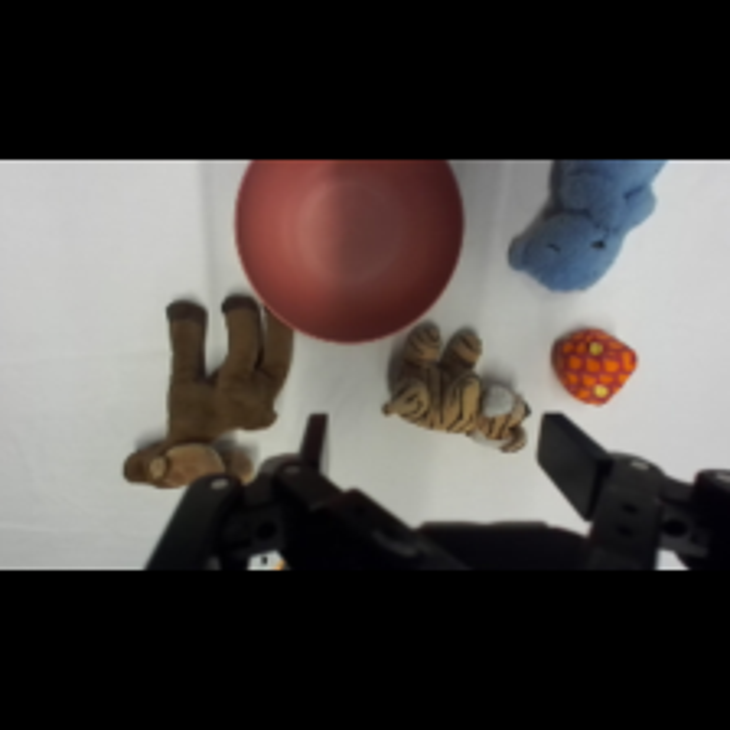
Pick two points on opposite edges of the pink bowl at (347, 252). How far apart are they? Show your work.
True size: about 17.6 cm
Edge pixels: (239, 250), (457, 250)
Size in pixels = 457 - 239 = 218 px
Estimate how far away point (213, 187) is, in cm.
34.9
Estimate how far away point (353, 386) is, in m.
0.413
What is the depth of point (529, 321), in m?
0.390
